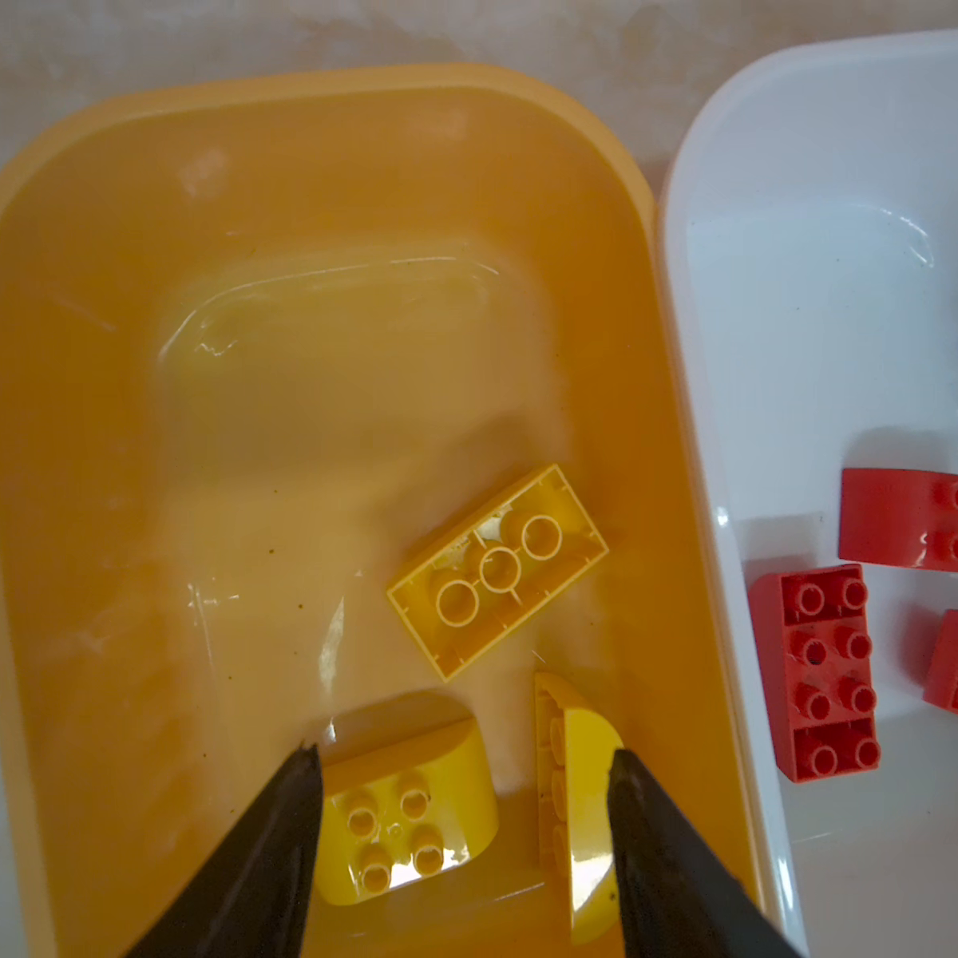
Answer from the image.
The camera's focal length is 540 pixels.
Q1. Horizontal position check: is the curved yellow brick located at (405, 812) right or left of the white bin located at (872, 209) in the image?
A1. left

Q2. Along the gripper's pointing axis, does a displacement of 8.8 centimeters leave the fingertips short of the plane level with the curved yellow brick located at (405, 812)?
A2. no

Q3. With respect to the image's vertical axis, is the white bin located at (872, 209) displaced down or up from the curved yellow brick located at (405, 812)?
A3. up

